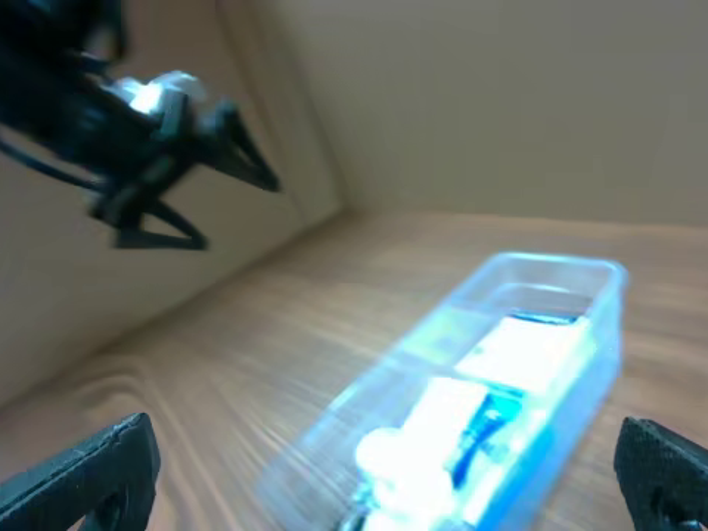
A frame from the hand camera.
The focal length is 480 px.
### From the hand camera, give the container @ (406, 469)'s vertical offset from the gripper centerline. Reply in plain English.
Jog 13.4 cm down.

